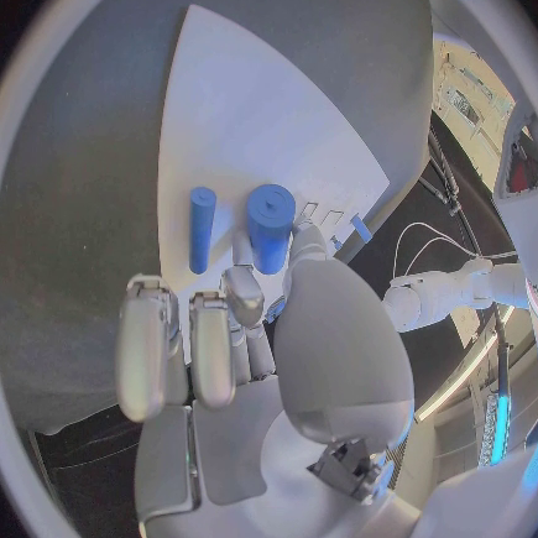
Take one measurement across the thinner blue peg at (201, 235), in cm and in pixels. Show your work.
Real size ≈ 4.9 cm
Endpoints: (201, 274), (203, 187)
Size in pixels = √((203 - 201)² + (274 - 187)²) = 87 px
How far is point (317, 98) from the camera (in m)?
0.08
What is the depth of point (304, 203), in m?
0.14
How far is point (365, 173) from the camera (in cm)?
18.8
